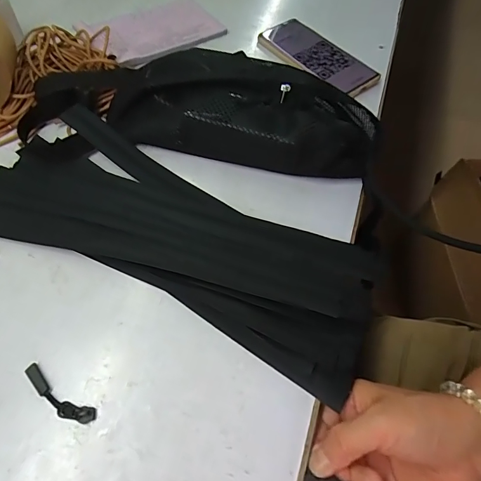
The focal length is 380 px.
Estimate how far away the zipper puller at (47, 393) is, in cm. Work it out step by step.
Edges: (25, 370), (91, 422)
Actual span ≈ 6.2 cm
Span in the image = sqrt((91 - 25)^2 + (422 - 370)^2) = 84 px
Depth = focal length * actual span / span in the image = 380 * 6.2 / 84 = 28.0 cm
